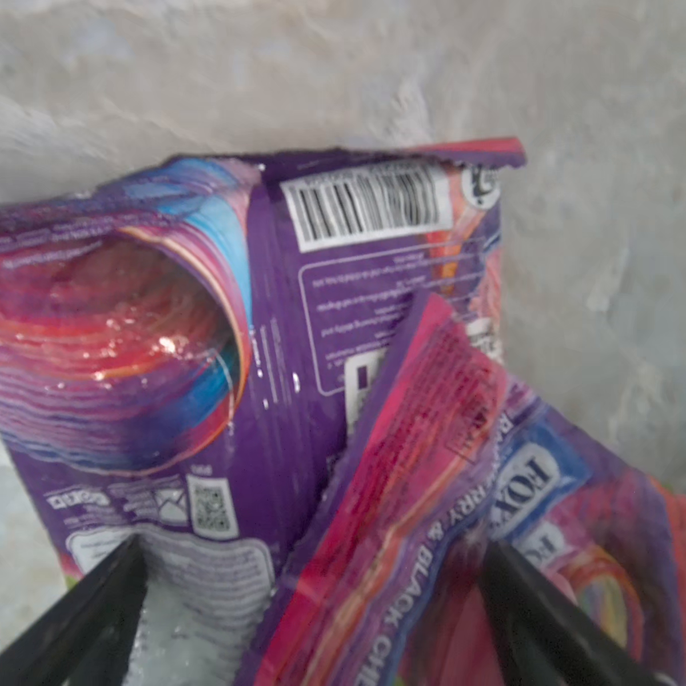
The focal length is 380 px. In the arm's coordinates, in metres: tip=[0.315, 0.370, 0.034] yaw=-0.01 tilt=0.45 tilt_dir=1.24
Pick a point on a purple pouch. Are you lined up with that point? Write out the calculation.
Purple pouch: at (270, 367)
Where the gripper would land: (313, 524)
Offset right in the picture ≈ -0.013 m
Offset up in the picture ≈ 0.046 m
Picture right, in the arm's axes = (cos(yaw), sin(yaw)) = (cos(-0.01), sin(-0.01)) = (1.000, -0.010)
Picture up, in the arm's axes = (-sin(yaw), cos(yaw)) = (0.010, 1.000)
Move = offset right × picture right + offset up × picture up = -0.013 × (1.000, -0.010) + 0.046 × (0.010, 1.000) = (-0.013, 0.046) m
Goal = tip + move = (0.315, 0.370) + (-0.013, 0.046) = (0.302, 0.416) m
Distance to move = √((-0.013)² + 0.046²) = 0.048 m
Lined up (within 0.02 m)? 0.048 ≥ 0.02, so no
